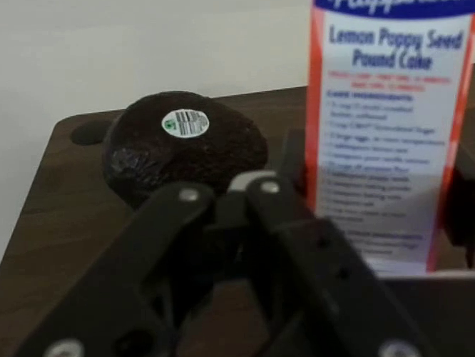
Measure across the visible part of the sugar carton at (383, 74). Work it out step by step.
Real size ~ 3.7 cm
Opposite edges: (309, 60), (467, 90)
Size in pixels = sqrt((467 - 309)**2 + (90 - 60)**2) = 161 px
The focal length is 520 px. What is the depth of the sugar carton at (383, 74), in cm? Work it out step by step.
Distance from the camera = focal length * real size / size in pixels = 520 * 3.7 / 161 = 12.0 cm
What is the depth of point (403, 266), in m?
0.149
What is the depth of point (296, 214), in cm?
11.3
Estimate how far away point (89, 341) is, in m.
0.080
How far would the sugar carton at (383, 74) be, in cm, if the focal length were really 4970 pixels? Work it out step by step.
Distance from the camera = focal length * real size / size in pixels = 4970 * 3.7 / 161 = 114.2 cm
